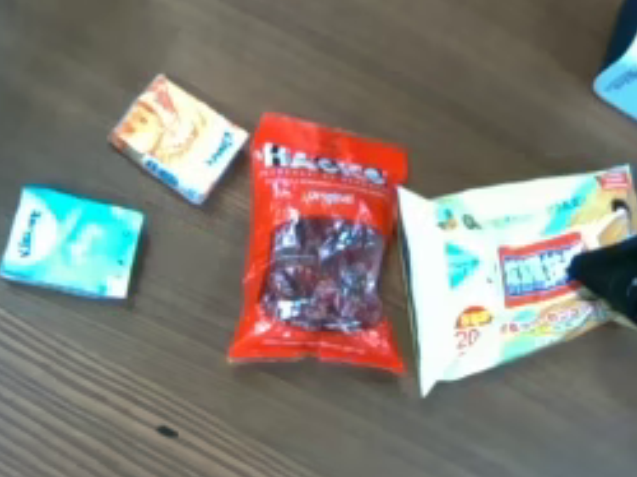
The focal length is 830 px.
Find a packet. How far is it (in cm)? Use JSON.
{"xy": [495, 238], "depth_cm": 56.7}
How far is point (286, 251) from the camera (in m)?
0.521
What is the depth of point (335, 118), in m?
0.597
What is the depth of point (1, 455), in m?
0.462
